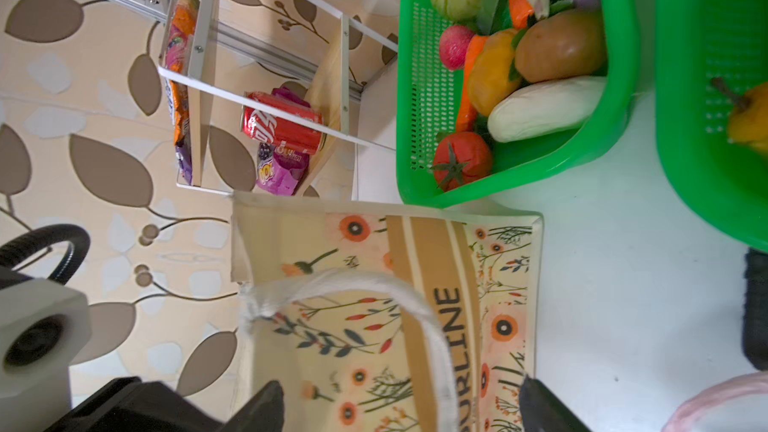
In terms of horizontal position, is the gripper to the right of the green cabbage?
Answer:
No
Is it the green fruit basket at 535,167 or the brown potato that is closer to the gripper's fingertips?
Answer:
The green fruit basket
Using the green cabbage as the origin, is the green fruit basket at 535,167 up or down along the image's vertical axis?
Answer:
Down
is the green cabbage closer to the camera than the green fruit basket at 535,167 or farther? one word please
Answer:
Farther
